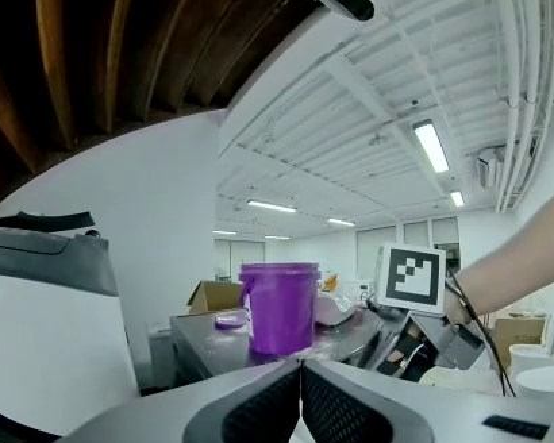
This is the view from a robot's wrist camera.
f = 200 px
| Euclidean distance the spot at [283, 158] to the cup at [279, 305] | 3.0 m |
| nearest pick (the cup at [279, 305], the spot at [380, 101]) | The cup at [279, 305] |
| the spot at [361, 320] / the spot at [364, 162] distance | 3.0 m |
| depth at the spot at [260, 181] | 3.8 m |
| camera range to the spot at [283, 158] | 3.1 m |
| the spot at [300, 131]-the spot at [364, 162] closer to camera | The spot at [300, 131] |
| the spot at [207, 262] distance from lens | 1.8 m |
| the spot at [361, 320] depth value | 0.5 m |
